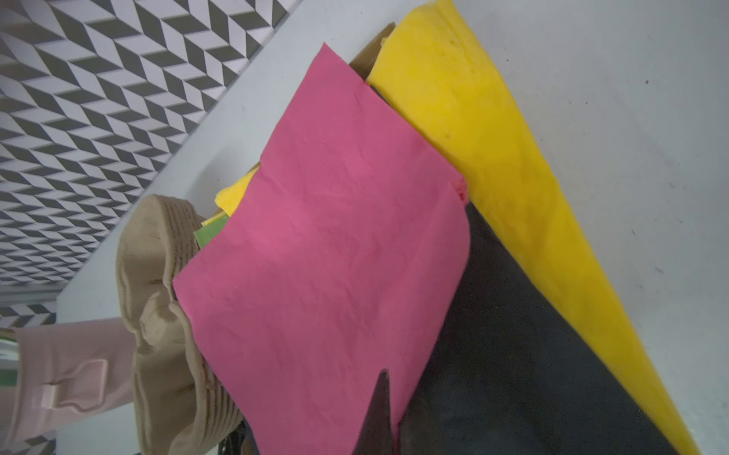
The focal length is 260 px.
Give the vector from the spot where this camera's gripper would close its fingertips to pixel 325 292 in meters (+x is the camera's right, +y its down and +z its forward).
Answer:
(-0.034, -0.021, 0.051)

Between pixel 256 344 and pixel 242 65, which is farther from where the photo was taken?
pixel 242 65

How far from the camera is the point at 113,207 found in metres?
0.420

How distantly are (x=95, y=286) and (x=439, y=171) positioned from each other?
2.266 ft

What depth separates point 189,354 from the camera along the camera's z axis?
17.7 centimetres

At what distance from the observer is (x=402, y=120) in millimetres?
123

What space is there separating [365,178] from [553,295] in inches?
3.77

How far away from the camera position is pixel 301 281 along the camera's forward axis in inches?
6.04

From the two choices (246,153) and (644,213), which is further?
(246,153)

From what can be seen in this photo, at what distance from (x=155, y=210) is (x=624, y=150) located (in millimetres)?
336

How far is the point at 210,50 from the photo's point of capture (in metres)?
0.290

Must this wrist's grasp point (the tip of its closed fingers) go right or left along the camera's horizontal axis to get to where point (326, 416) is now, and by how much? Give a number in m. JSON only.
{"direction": "left", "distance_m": 0.031}

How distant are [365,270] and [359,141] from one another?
0.064 metres

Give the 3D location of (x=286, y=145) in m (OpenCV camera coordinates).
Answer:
(-0.062, -0.053, 0.157)

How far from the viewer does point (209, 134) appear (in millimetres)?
322

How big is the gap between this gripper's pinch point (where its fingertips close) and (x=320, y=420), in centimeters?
6.8

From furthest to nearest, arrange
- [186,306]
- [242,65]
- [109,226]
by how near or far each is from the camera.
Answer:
[109,226], [242,65], [186,306]

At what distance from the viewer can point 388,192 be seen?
126 millimetres

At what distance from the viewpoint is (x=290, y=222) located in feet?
0.514

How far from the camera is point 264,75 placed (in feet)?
0.909

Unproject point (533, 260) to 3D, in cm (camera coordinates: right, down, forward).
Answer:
(5.8, 0.8, 10.2)

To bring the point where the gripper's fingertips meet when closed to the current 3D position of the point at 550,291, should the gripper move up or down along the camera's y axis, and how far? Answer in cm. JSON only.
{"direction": "up", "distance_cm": 3.1}

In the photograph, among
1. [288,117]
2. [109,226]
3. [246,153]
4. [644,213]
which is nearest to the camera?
[644,213]

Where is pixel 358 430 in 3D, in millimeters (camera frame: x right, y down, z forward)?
(-7, 47, 66)

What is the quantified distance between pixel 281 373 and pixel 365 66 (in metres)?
0.175

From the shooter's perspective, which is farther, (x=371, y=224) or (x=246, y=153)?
(x=246, y=153)

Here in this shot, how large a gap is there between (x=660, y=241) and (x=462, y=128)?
0.101 m
